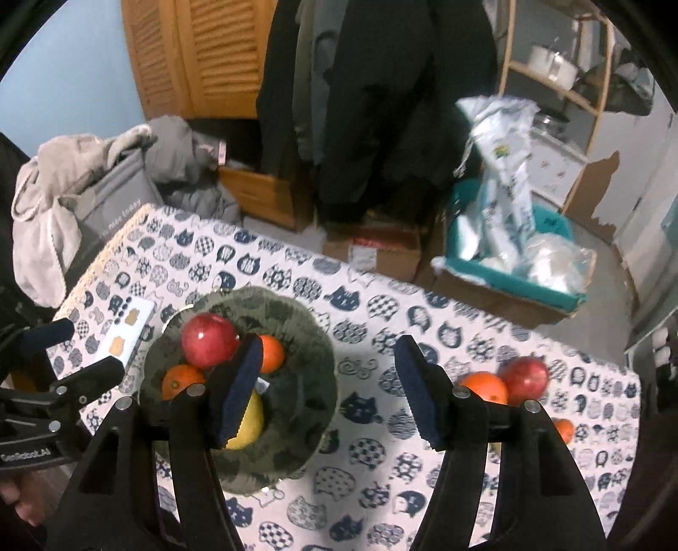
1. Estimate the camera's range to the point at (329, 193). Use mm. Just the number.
537
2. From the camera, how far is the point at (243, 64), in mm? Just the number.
487
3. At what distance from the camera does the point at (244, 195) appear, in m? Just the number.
0.881
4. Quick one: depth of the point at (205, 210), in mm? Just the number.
802
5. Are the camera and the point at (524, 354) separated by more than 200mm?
yes
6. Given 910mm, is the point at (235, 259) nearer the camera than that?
yes
